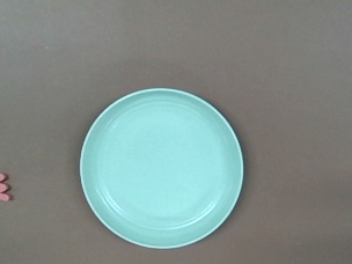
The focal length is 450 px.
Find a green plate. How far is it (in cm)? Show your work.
Location: (161, 168)
Edge pixels: (80, 168), (243, 168)
Apparent size = 243 - 80 = 163 px
True size ≈ 19.9 cm
Distance from the camera = focal length × true size / apparent size = 450 × 19.9 / 163 = 54.9 cm
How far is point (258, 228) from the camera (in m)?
0.581
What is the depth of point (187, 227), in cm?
57.5
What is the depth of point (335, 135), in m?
0.553
